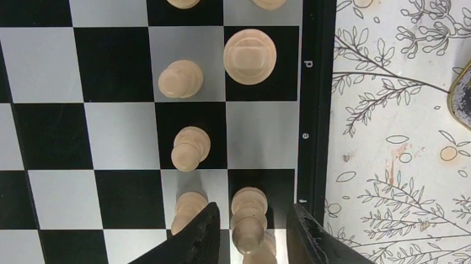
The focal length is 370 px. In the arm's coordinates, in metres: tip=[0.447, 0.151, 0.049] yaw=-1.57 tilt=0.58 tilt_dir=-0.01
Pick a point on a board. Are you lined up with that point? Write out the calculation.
Board: pixel (40, 183)
Going straight down, the gripper lands at: (254, 211)
Gap right in the image ≈ -0.102 m
Gap up in the image ≈ 0.003 m
Image right, in the arm's axes = (cos(yaw), sin(yaw)) = (cos(-1.57), sin(-1.57)) = (0.001, -1.000)
Image up, in the arm's axes = (-sin(yaw), cos(yaw)) = (1.000, 0.001)
Move = gap right × image right + gap up × image up = -0.102 × (0.001, -1.000) + 0.003 × (1.000, 0.001) = (0.003, 0.102) m
Goal = tip + move = (0.447, 0.151) + (0.003, 0.102) = (0.450, 0.253) m
Length of the move = √(0.003² + 0.102²) = 0.102 m
Lined up (within 0.02 m)? 0.102 ≥ 0.02, so no
